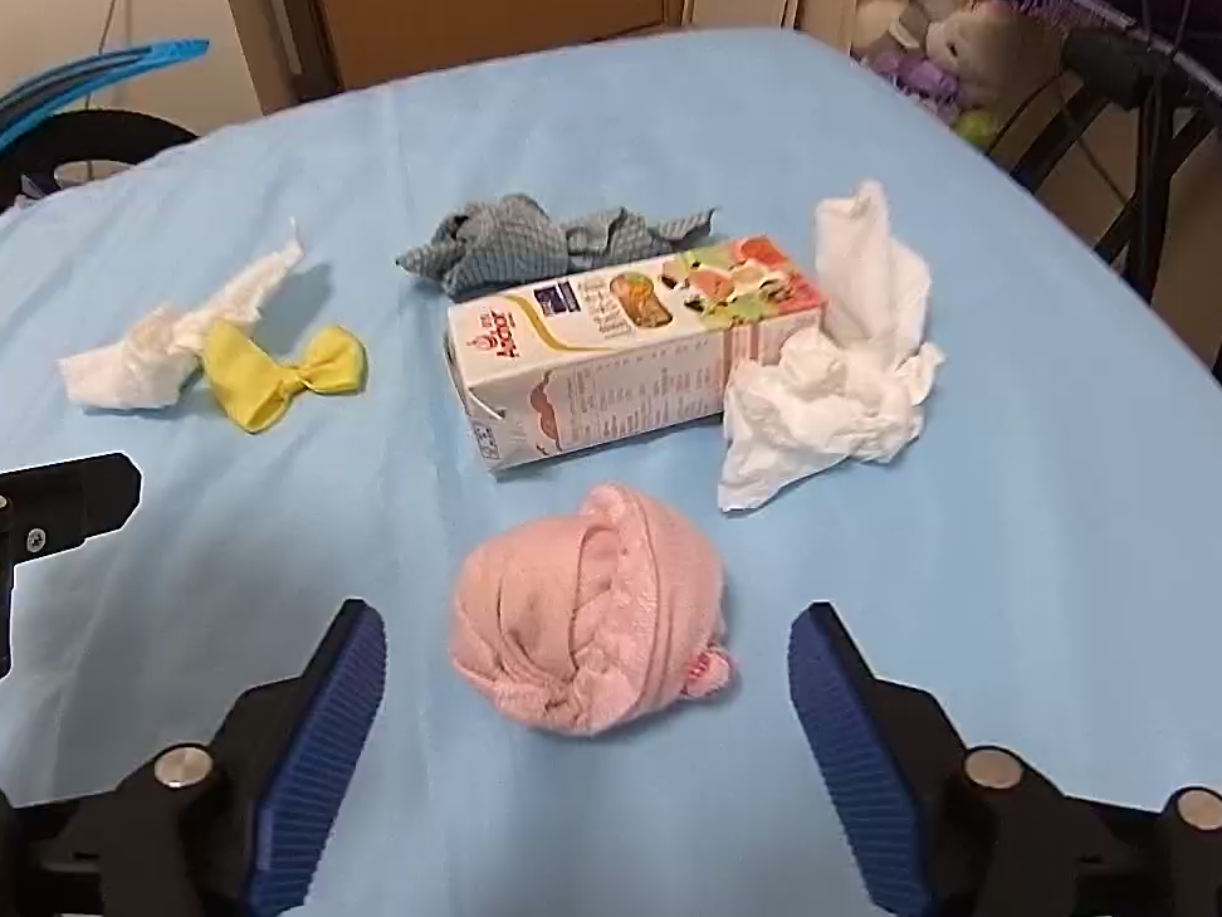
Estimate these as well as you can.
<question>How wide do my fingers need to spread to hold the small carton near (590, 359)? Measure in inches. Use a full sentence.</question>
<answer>From the image, the width of the small carton near (590, 359) is estimated at 2.3 in.</answer>
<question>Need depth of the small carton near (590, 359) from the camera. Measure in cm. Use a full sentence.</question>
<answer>The small carton near (590, 359) lies at roughly 23.5 cm from the camera.</answer>
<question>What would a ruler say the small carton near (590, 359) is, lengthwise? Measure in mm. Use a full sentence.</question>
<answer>At its longest, the small carton near (590, 359) measures roughly 121 mm.</answer>
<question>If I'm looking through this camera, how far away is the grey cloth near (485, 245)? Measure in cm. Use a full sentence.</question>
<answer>The distance between the lens and the grey cloth near (485, 245) is 29.7 cm.</answer>
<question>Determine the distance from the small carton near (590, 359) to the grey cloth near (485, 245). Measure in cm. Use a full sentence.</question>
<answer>The segment joining the small carton near (590, 359) and the grey cloth near (485, 245) has a length of 8.9 cm.</answer>
